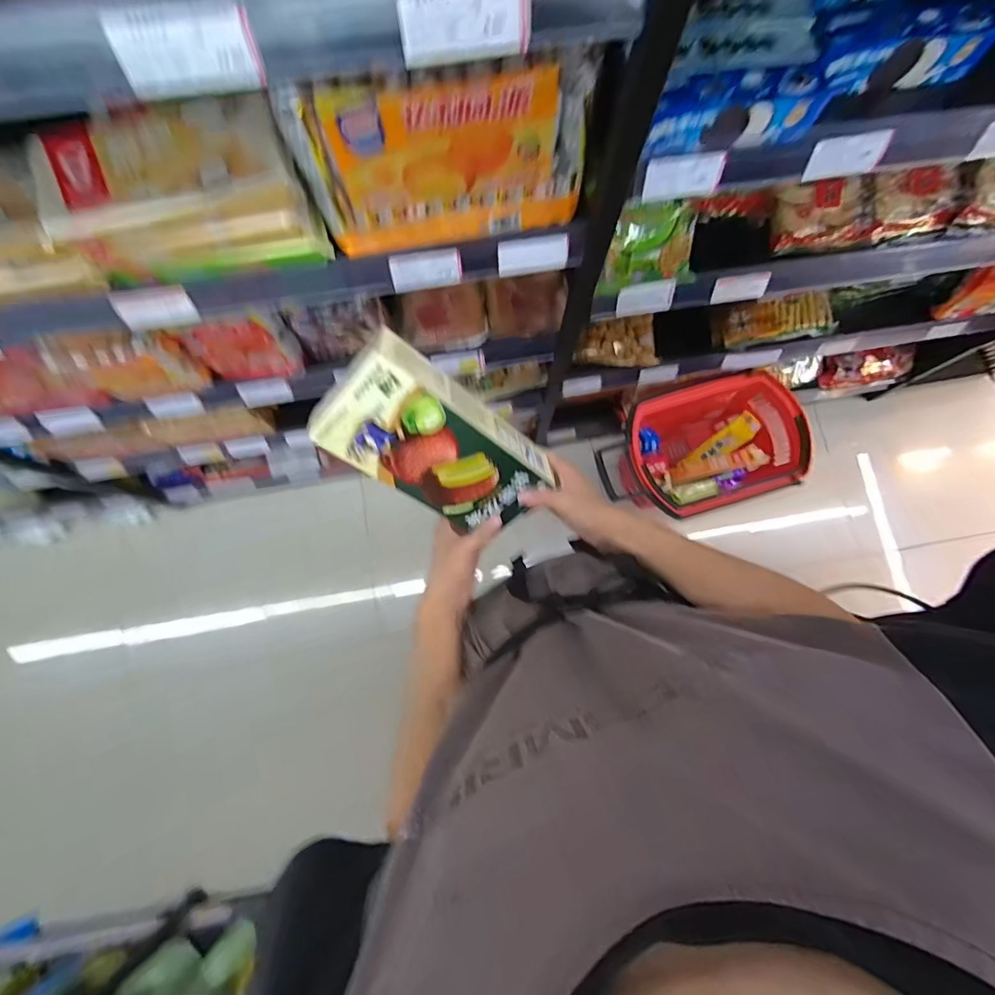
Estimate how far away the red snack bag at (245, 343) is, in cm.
79.0
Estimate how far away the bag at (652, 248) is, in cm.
73.1
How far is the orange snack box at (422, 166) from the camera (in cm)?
52.1
